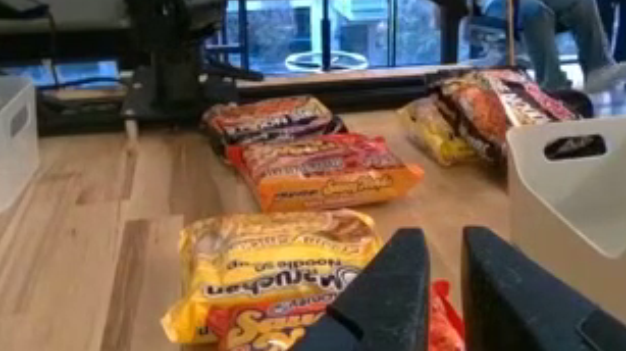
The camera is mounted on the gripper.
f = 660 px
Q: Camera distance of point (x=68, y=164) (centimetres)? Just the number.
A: 65.9
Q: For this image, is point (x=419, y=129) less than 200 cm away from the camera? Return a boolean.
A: True
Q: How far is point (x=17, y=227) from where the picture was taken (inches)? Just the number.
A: 21.3
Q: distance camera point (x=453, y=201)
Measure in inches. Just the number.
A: 21.6
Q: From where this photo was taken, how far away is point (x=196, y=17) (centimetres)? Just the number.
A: 68.9
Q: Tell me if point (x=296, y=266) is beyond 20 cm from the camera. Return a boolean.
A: True
